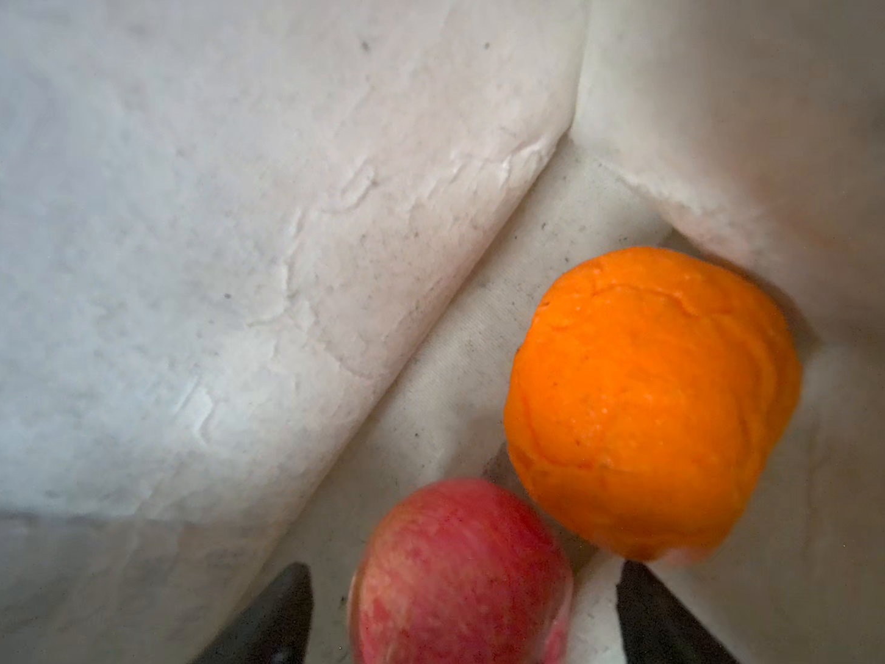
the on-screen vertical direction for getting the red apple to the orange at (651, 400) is up
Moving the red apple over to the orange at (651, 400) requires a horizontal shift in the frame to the right.
